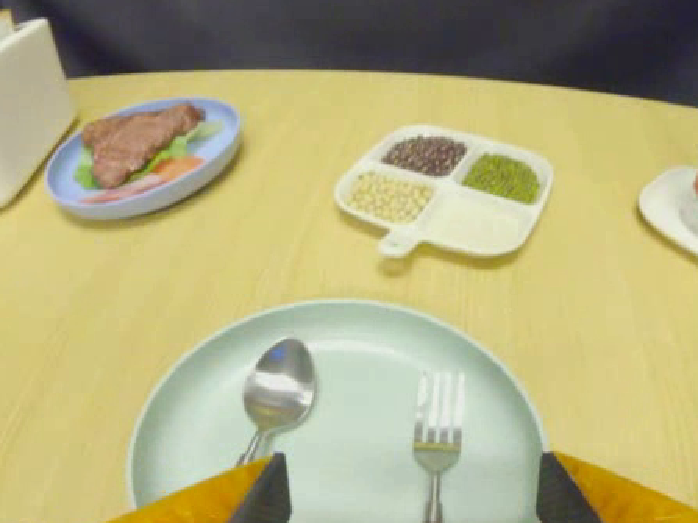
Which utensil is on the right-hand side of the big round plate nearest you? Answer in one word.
Fork
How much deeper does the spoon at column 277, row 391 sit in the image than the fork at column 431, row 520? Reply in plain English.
Roughly 2.3 inches farther from the camera.
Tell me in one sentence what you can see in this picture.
A light wooden table holds a pale green plate with a spoon and a fork on it, a blue plate of meat with garnish, a white divided dish with beans in three of its sections, and partly visible white items at the left and right edges.
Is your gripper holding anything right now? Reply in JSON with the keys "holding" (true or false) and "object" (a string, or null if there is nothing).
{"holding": false, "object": null}
